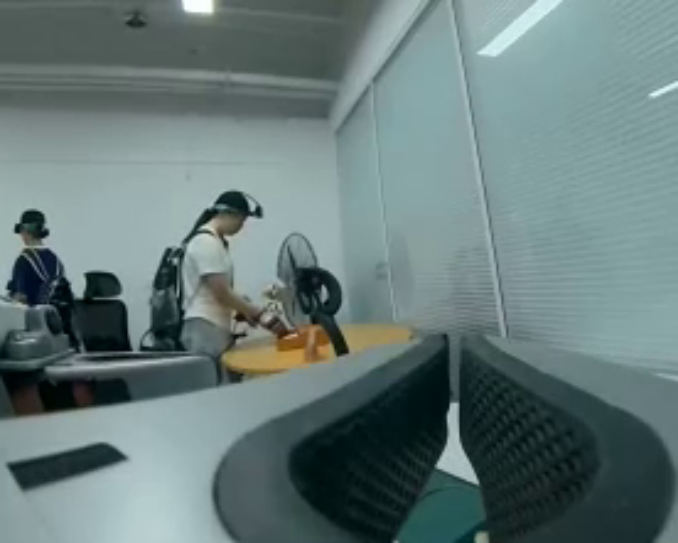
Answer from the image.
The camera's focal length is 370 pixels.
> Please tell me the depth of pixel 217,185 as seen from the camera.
about 3.69 m
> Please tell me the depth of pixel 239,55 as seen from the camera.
about 3.61 m
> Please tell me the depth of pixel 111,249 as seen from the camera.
about 3.54 m
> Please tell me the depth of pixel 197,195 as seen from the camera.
about 3.66 m
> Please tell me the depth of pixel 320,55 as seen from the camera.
about 3.63 m
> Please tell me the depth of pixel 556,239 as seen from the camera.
about 1.05 m
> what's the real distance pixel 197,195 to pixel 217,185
about 0.21 m
